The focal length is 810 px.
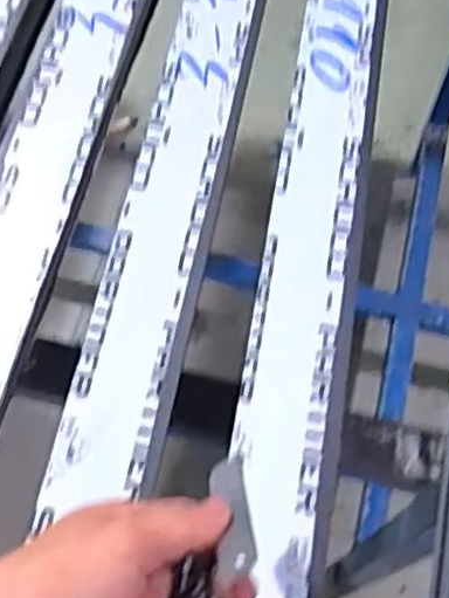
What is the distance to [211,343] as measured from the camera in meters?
1.504

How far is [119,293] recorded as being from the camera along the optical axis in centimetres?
55.3

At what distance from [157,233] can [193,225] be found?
26 millimetres

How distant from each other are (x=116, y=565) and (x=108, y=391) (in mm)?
195

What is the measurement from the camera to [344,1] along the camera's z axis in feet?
2.123

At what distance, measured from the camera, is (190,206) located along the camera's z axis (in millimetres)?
578

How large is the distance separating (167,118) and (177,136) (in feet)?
0.064

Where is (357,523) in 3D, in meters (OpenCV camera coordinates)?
(0.197, 0.328, 1.251)

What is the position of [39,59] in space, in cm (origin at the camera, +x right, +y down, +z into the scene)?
(-14.7, -19.1, 63.1)

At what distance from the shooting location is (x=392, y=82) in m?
1.869

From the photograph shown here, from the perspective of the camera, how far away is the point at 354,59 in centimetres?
62.3

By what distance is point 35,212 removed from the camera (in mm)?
579

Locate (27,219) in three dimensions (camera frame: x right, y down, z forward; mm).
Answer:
(-141, -58, 578)

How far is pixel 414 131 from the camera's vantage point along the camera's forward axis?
1.651 m

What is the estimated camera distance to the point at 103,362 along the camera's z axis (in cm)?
53.4
